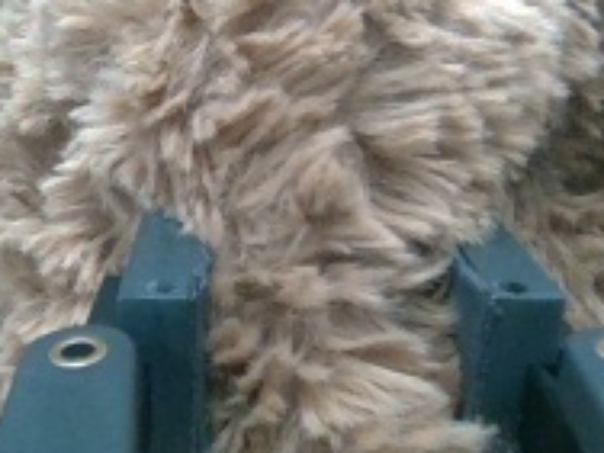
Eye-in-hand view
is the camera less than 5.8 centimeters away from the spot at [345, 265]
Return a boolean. false
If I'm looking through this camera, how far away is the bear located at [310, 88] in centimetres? 8.3
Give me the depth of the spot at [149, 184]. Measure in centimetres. 8.4
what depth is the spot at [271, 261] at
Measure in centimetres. 8.2
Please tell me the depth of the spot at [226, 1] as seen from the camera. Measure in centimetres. 8.2
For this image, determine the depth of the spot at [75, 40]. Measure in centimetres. 9.1
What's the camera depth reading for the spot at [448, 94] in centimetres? 8.4
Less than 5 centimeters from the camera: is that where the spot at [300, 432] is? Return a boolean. false
